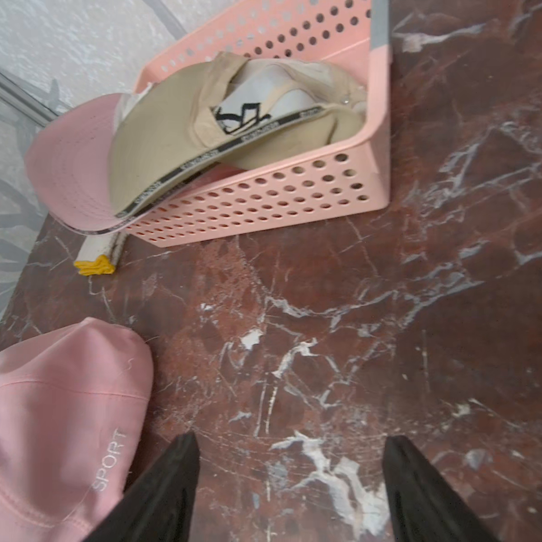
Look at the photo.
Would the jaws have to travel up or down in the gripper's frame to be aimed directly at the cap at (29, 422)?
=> Down
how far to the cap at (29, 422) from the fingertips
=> Approx. 23.6 cm
